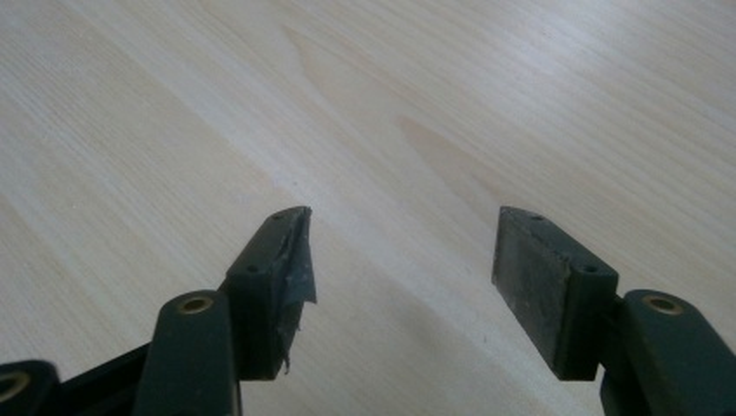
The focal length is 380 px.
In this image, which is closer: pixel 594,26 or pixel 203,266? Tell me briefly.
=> Of the two, pixel 594,26 and pixel 203,266, the one nearest the camera is pixel 203,266.
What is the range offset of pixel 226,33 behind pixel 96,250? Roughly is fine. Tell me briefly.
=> Pixel 226,33 sits deeper in the scene than pixel 96,250, by 44 millimeters.
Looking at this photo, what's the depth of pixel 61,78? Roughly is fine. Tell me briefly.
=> Pixel 61,78 is at a depth of 184 millimeters.
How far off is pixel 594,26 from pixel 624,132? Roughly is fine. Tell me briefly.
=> Taking depth into account, pixel 624,132 and pixel 594,26 are 65 millimeters apart.
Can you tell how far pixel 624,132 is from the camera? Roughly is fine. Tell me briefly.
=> The range from the camera to pixel 624,132 is 183 millimeters.
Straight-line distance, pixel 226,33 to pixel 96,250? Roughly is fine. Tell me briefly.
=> From pixel 226,33 to pixel 96,250 it is 124 millimeters.
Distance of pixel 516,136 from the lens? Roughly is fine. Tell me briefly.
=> In camera coordinates, pixel 516,136 has a depth of 181 millimeters.
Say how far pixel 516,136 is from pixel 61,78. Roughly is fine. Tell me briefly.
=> Pixel 516,136 and pixel 61,78 sit about 224 millimeters from each other.
